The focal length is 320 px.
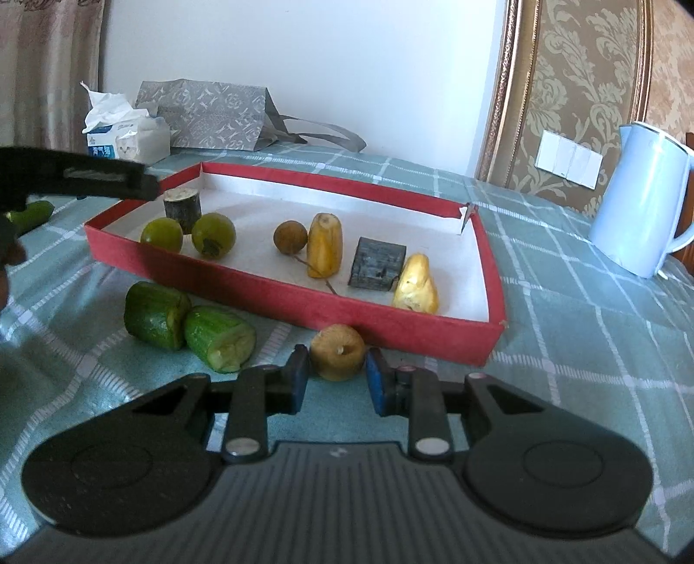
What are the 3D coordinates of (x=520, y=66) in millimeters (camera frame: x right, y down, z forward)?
(385, -438, 494)

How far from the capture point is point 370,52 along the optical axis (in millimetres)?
641

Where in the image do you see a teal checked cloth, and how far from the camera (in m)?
[586,347], 0.202 m

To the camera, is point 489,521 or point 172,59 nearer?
point 489,521

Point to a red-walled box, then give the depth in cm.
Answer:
[278, 300], 18.7 cm

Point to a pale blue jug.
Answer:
(638,202)

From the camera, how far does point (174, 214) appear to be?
25.4 centimetres

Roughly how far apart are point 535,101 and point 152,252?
2.430 feet

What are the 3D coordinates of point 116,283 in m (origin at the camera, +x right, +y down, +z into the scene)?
(-0.167, 0.007, 0.204)

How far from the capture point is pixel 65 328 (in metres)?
0.157

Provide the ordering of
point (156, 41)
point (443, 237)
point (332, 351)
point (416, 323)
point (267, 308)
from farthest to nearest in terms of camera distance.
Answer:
point (156, 41), point (443, 237), point (267, 308), point (416, 323), point (332, 351)

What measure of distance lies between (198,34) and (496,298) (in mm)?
998

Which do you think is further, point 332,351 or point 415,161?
point 415,161

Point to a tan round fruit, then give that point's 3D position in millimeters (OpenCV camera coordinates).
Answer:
(337,352), at (0, 35, 142)

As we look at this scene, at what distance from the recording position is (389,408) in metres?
0.095

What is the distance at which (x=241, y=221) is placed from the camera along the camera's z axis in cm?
29.9

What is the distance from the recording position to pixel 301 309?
186 millimetres

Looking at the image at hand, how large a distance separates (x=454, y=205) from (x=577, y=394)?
0.727 ft

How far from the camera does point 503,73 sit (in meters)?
0.508

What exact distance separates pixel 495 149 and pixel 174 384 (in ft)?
2.349

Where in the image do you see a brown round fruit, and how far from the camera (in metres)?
[289,235], 0.252 metres

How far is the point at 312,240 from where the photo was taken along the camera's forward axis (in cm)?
23.0
